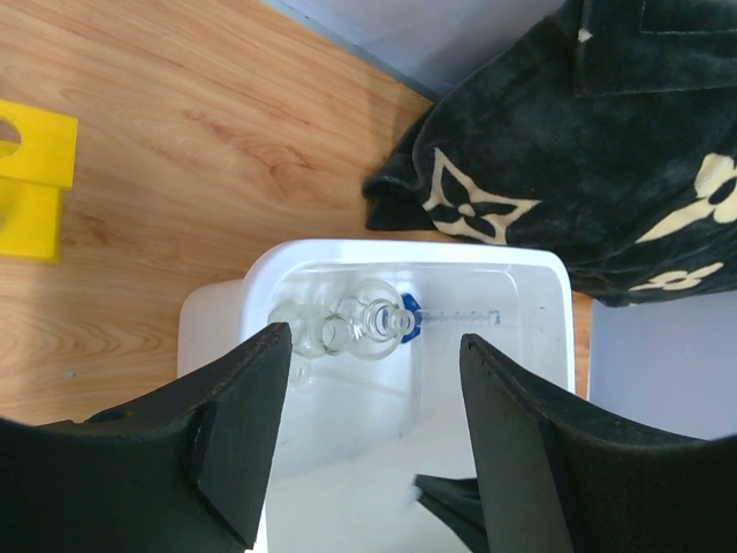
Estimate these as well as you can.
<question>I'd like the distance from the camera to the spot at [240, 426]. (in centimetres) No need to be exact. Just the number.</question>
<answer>10</answer>
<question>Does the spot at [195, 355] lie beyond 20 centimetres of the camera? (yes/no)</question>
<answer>Yes</answer>
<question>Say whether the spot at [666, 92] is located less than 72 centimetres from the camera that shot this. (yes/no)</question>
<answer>Yes</answer>
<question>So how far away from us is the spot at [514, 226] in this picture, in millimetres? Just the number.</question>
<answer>506</answer>
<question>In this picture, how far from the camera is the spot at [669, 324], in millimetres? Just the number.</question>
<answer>825</answer>
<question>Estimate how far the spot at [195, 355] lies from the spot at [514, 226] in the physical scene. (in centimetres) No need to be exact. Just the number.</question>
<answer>36</answer>
